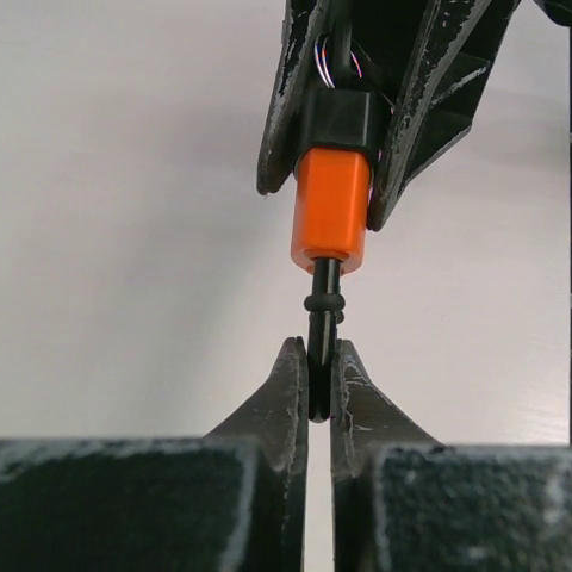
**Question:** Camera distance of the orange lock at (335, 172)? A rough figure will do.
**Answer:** 13cm

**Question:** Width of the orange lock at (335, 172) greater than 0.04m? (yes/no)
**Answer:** no

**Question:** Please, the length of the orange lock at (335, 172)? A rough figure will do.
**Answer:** 3cm

